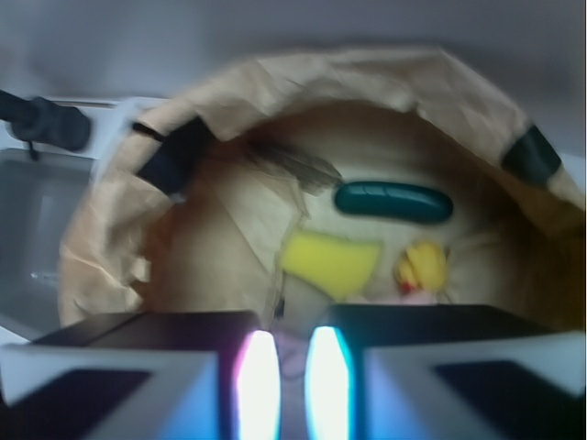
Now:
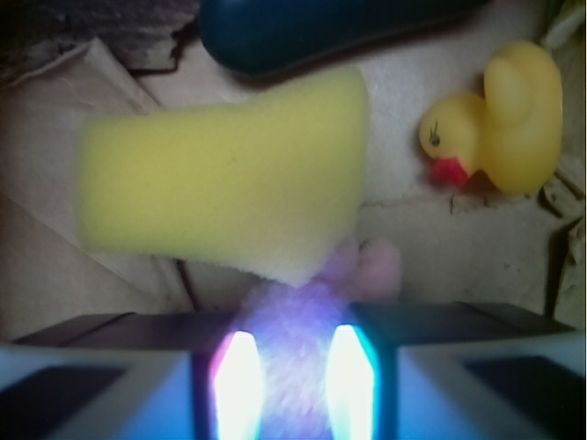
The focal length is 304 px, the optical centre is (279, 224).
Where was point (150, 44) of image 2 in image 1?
[311, 181]
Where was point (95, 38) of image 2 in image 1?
[295, 177]
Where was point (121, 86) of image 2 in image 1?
[296, 195]
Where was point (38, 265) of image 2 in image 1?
[223, 243]
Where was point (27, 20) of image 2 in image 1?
[271, 155]
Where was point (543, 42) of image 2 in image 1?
[463, 242]
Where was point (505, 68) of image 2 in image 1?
[429, 251]
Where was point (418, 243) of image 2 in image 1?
[383, 298]
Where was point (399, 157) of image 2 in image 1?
[388, 262]
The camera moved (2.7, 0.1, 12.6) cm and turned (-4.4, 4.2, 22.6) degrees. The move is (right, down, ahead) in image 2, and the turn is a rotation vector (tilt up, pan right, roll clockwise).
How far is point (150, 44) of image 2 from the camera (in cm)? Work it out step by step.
In image 1: (311, 181)
Lens distortion: too large to triangulate
Depth by eye: about 7.6 cm
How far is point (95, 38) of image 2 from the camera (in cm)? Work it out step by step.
In image 1: (295, 177)
Lens distortion: too large to triangulate
Depth by eye: about 7.1 cm
